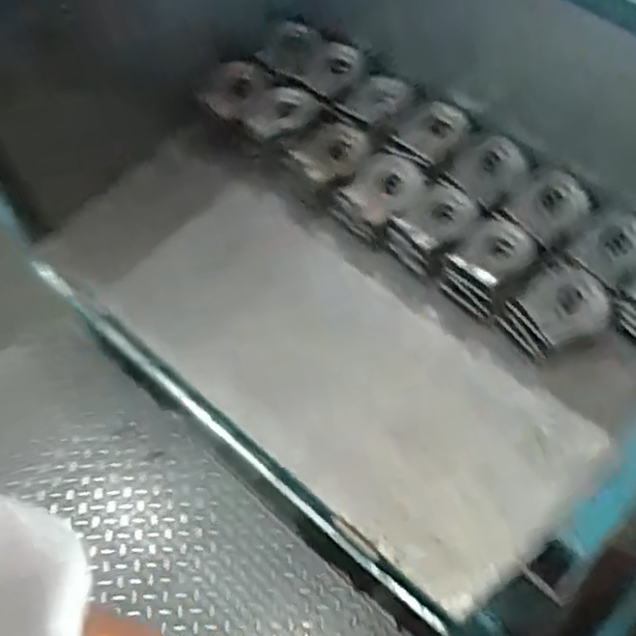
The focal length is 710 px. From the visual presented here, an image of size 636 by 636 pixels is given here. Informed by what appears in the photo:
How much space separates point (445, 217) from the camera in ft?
3.691

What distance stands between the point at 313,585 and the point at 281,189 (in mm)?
686

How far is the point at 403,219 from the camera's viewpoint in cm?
109.1

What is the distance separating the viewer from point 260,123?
1.205 metres

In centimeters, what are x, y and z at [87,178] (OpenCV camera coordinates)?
(-36.8, -21.8, 117.3)

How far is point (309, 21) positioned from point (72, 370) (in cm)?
78.6

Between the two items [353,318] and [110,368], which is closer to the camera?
[353,318]

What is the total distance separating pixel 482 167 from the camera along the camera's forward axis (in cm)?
113.1

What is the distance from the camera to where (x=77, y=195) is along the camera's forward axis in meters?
1.181

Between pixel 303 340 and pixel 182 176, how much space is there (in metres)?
0.337

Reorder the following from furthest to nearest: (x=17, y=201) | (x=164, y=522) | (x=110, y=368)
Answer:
(x=110, y=368) → (x=164, y=522) → (x=17, y=201)

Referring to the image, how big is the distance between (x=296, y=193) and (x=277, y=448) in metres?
0.423

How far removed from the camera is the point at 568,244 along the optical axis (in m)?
1.074

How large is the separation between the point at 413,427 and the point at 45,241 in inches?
26.41

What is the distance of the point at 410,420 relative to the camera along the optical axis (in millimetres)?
1111

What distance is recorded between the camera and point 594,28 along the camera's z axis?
1006 millimetres

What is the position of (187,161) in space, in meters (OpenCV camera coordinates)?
(-0.215, -0.251, 1.207)

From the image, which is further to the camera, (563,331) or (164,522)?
(164,522)

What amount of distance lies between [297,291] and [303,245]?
0.081m

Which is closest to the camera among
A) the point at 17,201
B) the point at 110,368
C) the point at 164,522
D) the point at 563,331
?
the point at 563,331

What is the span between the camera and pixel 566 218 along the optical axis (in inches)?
42.27

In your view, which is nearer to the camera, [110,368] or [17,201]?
[17,201]

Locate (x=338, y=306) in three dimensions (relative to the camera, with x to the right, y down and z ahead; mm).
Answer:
(34, -15, 1167)
